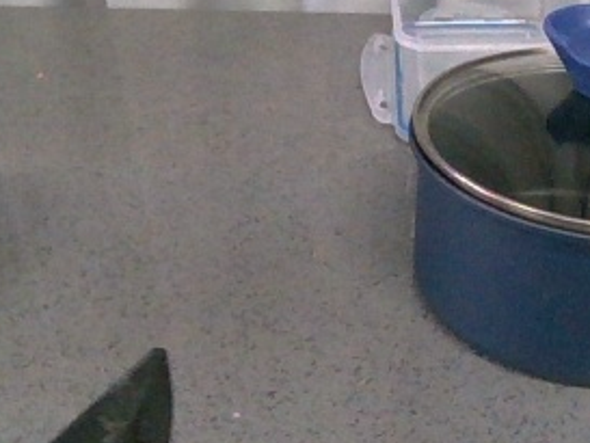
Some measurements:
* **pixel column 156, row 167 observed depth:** 0.528 m
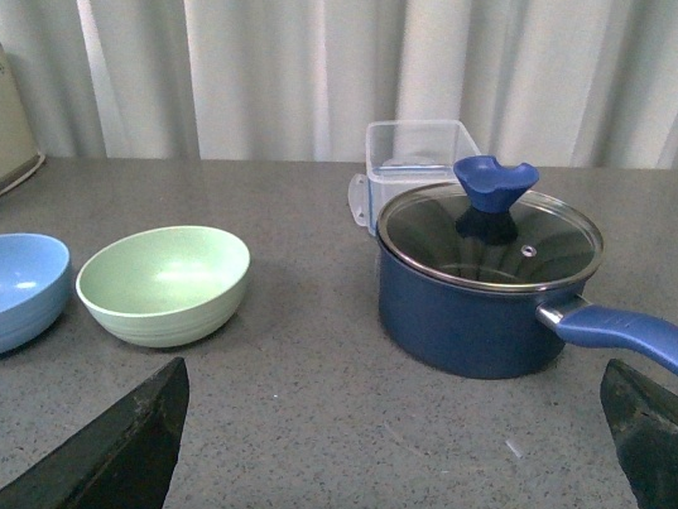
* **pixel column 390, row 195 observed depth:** 0.507 m
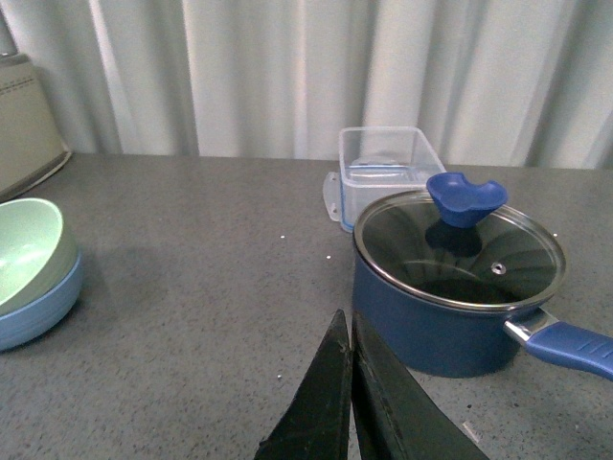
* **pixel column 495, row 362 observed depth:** 0.293 m
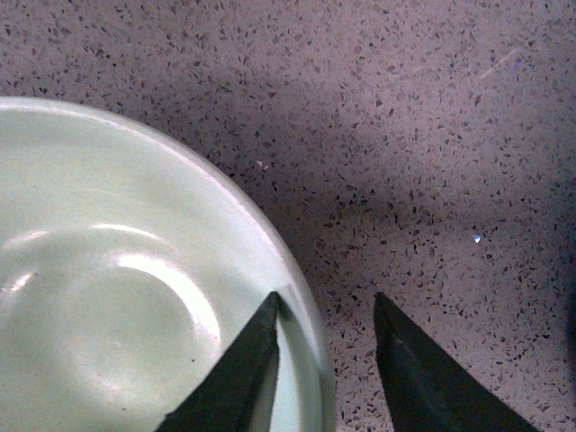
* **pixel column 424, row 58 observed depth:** 0.133 m
